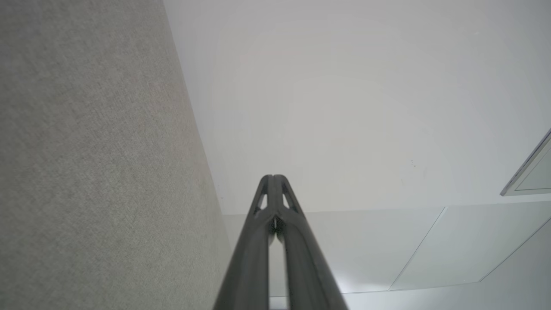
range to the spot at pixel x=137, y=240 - 8 inches
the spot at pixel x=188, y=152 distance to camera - 14 inches
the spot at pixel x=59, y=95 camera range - 5 inches
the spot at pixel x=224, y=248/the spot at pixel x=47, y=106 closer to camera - The spot at pixel x=47, y=106
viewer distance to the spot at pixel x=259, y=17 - 17 inches
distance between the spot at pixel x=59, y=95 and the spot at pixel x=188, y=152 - 8 inches
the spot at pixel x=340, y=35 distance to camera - 18 inches
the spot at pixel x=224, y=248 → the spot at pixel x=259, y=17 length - 22 inches
